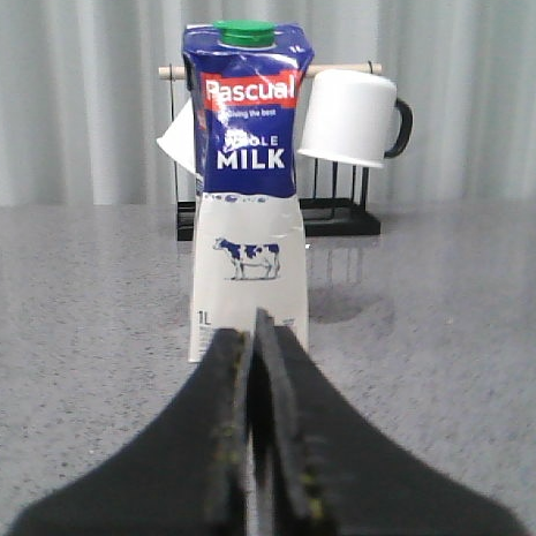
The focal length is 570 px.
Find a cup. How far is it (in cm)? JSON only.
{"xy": [350, 103], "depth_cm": 55.9}
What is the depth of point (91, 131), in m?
0.744
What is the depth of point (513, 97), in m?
0.777
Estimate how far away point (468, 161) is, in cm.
80.1
